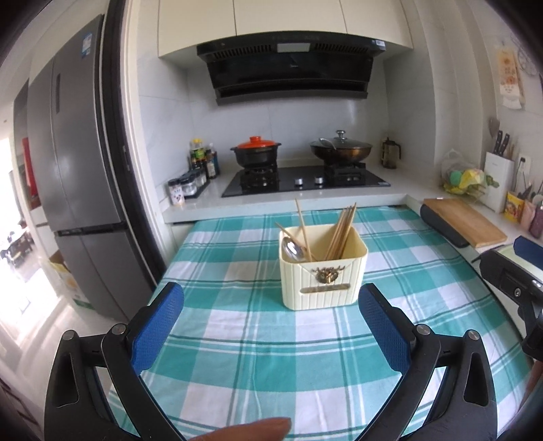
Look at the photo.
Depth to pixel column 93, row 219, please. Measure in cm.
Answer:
75.8
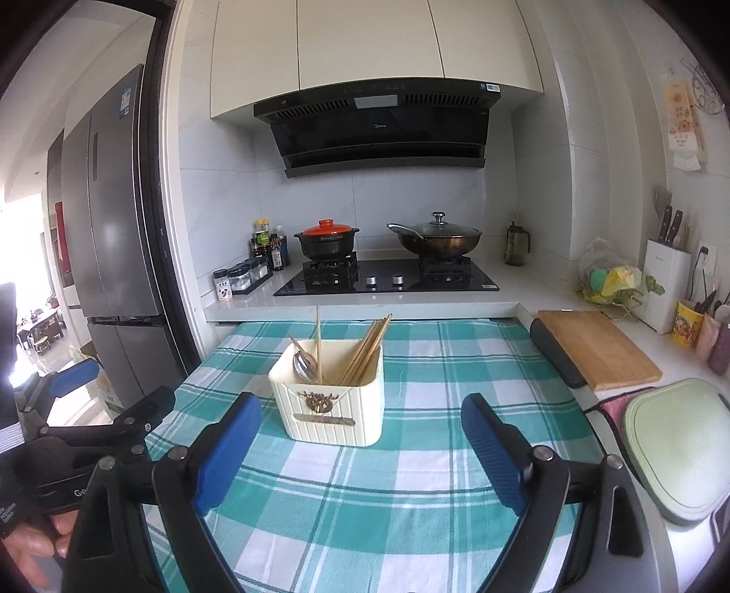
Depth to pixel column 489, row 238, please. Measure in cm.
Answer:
120.4
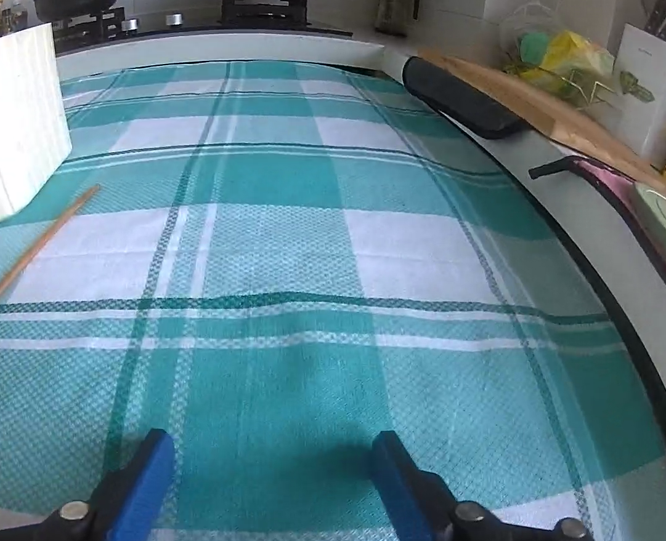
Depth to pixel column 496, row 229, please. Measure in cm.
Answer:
25.0
